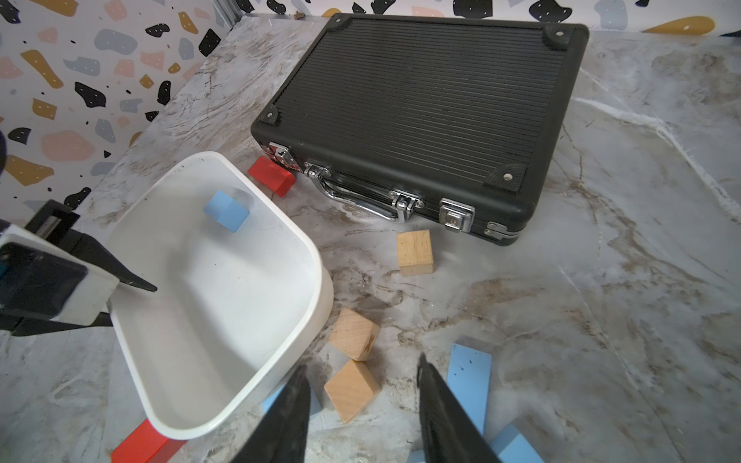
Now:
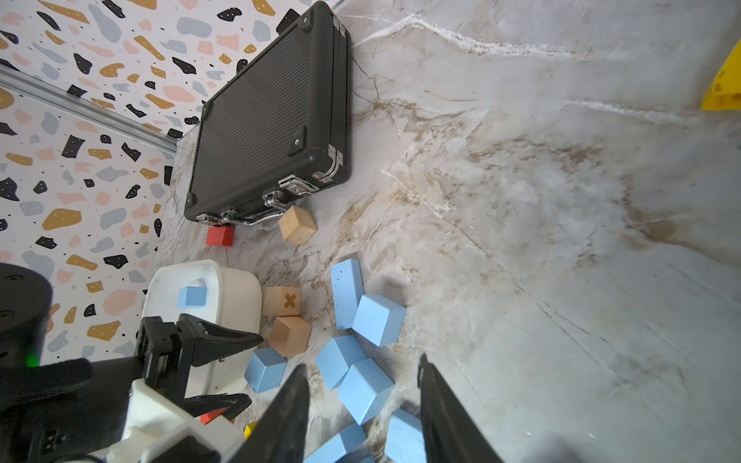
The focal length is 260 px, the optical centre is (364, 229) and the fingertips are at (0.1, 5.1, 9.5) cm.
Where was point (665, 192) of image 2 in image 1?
out of view
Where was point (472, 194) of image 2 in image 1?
[693, 391]
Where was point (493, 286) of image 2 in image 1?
out of view
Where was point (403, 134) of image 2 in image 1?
[605, 247]
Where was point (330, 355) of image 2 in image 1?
out of view
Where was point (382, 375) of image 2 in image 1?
out of view
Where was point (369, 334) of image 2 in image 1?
out of view
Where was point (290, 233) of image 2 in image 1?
[413, 263]
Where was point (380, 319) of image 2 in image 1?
out of view
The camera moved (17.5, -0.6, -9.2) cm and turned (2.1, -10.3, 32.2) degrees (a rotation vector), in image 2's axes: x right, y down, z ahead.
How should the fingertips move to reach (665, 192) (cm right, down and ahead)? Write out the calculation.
Same point in image 1: out of view, so can't triangulate
Depth by eye: about 15.3 cm
Right of the camera: about 17.7 cm
Down from the camera: about -2.0 cm
Offset = (right, down, depth) - fingertips = (17.7, -2.0, 15.3) - (0.1, 5.1, 9.5) = (17.6, -7.1, 5.8) cm
Is that point where the fingertips would close? no
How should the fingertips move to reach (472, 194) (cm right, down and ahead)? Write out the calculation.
Same point in image 1: (693, 391)
Lens distortion: small
Corrected for the turn = (693, 391) rotated by (-2.1, 10.3, -32.2) degrees = (919, 171)
Shift in x = 919 - 472 = 447 px
Pixels from centre = 919 - 364 = 555 px
Depth = (focal length * move right - pixels from centre * move ahead) / shift = (260 * 17.5 - 555 * (-9.2)) / 447 = (4550 - (-5106)) / 447 = 9656 / 447 = 21.6 cm
Right of the camera: about 9.0 cm
Down from the camera: about -2.7 cm
Offset = (right, down, depth) - fingertips = (9.0, -2.7, 21.6) - (0.1, 5.1, 9.5) = (8.9, -7.8, 12.1) cm
Is that point where the fingertips would close? no
